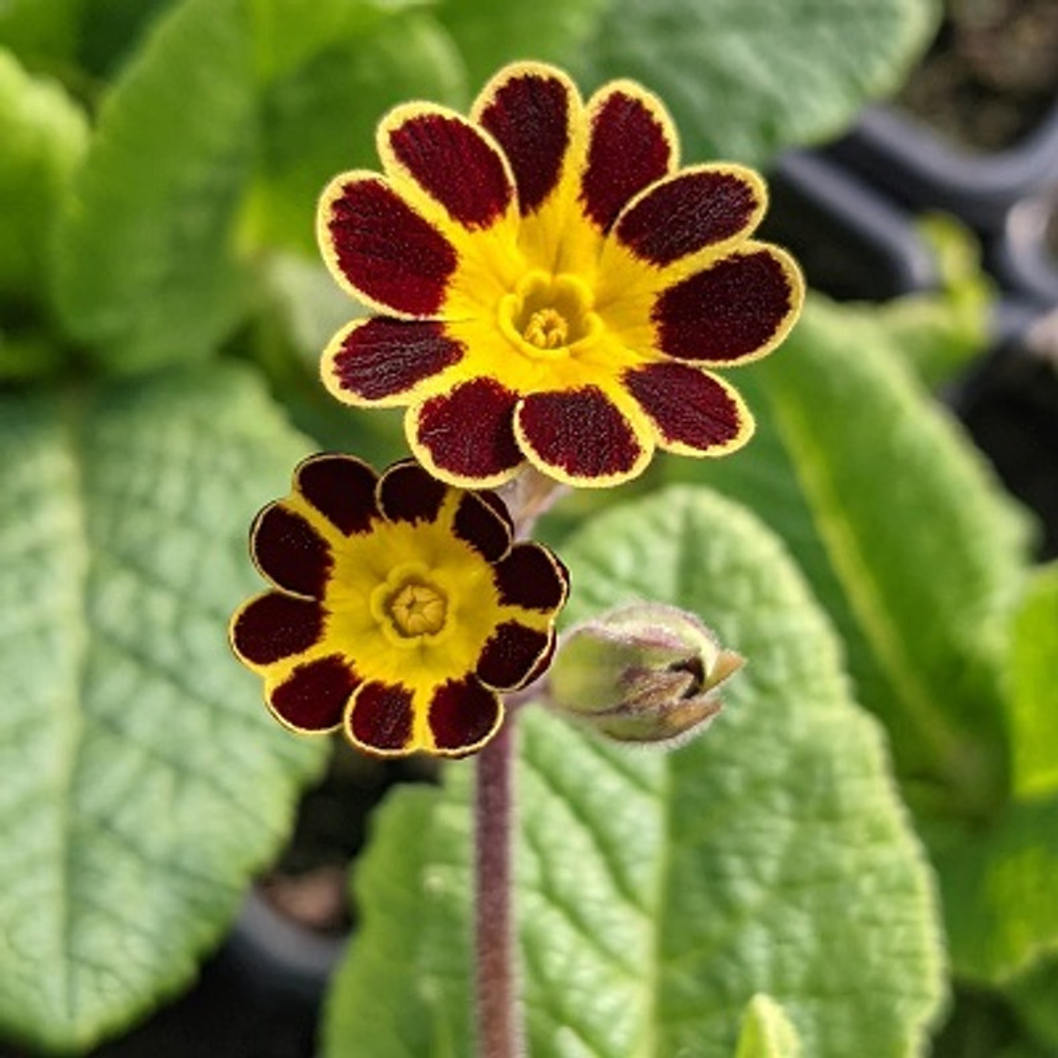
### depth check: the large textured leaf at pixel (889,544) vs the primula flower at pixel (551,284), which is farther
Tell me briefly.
The large textured leaf, I'd say.

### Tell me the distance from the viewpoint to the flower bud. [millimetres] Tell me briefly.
That's 185mm.

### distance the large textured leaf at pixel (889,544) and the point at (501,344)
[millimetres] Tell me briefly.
106mm or so.

